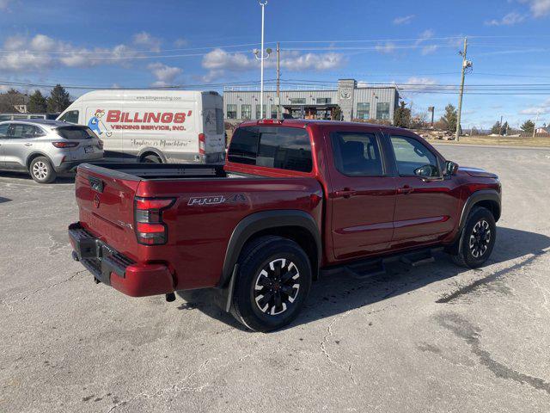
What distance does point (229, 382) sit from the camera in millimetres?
2943

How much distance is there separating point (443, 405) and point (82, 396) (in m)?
2.38

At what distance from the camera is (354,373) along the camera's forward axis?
3096 millimetres

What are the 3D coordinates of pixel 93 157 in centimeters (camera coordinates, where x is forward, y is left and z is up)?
(1121, 486, 132)

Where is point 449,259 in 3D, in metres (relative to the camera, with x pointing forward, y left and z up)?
(5.91, -2.46, -0.75)

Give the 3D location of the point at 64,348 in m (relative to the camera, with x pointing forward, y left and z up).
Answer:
(3.29, 1.66, -1.11)

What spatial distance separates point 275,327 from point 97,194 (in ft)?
6.29

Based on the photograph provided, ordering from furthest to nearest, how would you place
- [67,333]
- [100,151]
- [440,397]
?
[100,151] > [67,333] > [440,397]

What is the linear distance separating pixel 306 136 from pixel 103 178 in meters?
1.85

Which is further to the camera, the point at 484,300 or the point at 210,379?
the point at 484,300

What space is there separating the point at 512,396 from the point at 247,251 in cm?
215

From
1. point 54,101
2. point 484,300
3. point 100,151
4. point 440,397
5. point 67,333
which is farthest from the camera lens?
point 54,101

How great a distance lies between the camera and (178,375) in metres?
3.01

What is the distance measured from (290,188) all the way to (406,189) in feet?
5.25

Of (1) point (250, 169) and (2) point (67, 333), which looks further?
(1) point (250, 169)

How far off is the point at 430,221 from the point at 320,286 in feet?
4.92

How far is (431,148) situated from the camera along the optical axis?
5.03 meters

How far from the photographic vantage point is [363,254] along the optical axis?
14.2ft

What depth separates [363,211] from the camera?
4129 mm

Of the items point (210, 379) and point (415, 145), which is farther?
point (415, 145)

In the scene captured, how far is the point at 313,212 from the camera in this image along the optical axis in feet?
12.3

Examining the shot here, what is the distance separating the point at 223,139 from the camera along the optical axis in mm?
13641

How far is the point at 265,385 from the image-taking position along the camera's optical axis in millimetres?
2924
